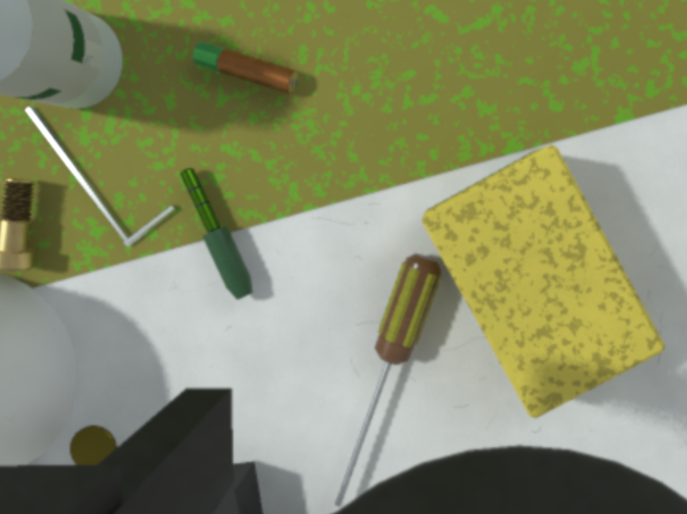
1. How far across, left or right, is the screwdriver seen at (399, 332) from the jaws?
1.9 cm to the left.
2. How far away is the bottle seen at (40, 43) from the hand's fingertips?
19.8 cm.
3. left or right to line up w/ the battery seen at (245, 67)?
Left.
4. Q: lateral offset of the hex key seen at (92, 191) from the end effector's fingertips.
15.8 cm to the left.
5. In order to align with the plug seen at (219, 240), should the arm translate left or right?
Left.
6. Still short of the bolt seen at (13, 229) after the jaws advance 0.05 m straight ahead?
Yes.
